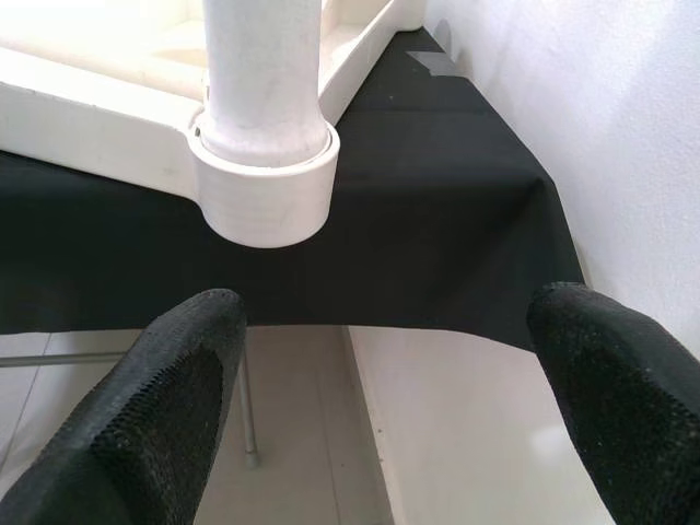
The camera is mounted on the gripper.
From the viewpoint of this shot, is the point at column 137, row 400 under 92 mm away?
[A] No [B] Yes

B

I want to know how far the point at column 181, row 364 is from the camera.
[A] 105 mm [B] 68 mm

B

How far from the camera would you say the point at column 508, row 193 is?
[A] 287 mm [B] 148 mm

A

